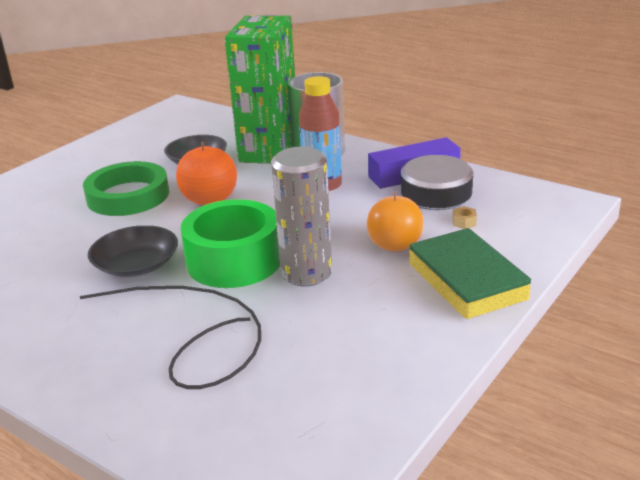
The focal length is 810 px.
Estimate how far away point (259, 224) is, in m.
0.88
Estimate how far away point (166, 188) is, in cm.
100.1
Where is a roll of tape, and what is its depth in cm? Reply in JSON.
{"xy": [234, 255], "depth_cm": 80.6}
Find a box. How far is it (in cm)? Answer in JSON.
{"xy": [261, 85], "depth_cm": 101.8}
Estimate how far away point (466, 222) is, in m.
0.90
